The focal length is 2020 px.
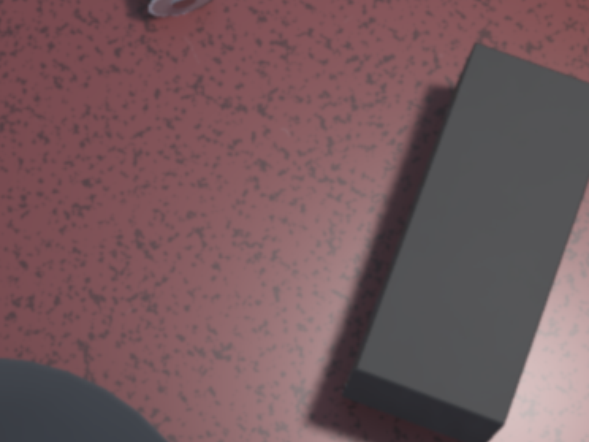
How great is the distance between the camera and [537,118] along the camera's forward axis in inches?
33.93

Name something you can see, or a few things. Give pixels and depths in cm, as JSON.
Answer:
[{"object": "box", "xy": [480, 246], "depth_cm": 84.4}]

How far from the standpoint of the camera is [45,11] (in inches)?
36.18

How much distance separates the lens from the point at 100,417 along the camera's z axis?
33.51 inches

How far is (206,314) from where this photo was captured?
885mm

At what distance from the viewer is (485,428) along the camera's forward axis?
840 mm

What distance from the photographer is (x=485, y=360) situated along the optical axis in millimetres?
830
